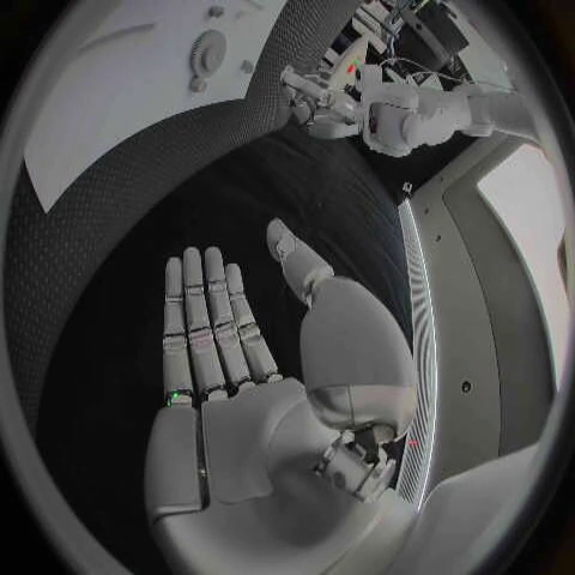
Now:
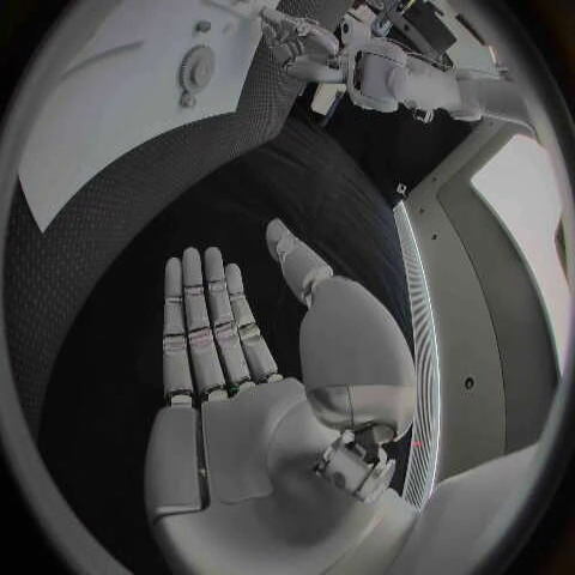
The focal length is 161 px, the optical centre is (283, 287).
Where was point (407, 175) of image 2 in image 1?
[414, 174]
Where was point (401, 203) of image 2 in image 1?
[407, 201]
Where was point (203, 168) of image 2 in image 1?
[209, 154]
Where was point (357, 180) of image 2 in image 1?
[363, 175]
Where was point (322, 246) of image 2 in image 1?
[326, 239]
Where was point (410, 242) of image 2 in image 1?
[413, 241]
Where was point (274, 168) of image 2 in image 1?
[280, 158]
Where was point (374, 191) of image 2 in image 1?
[379, 187]
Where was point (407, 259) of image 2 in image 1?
[410, 258]
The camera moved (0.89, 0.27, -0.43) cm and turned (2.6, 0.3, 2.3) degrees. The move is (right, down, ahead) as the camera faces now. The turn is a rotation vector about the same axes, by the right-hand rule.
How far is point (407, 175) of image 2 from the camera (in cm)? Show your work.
In image 1: (414, 174)
Lens distortion: too large to triangulate
Depth by eye: about 190.0 cm
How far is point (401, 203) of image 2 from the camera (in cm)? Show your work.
In image 1: (407, 201)
Lens distortion: too large to triangulate
Depth by eye: about 215.7 cm
